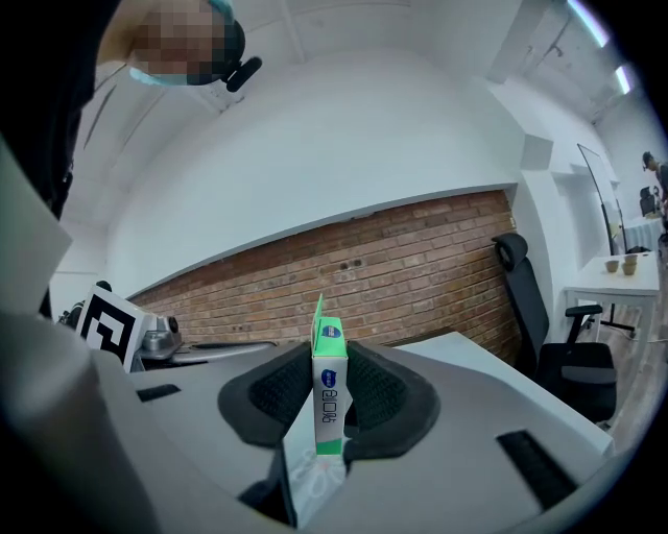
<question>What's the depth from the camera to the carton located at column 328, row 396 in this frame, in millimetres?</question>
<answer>93 millimetres.</answer>
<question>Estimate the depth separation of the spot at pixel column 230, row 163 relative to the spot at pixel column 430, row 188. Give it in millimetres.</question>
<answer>187 millimetres.</answer>
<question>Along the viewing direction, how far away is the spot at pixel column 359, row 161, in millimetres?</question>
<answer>660 millimetres.</answer>
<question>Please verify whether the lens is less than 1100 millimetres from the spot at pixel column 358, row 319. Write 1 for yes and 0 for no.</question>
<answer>1</answer>
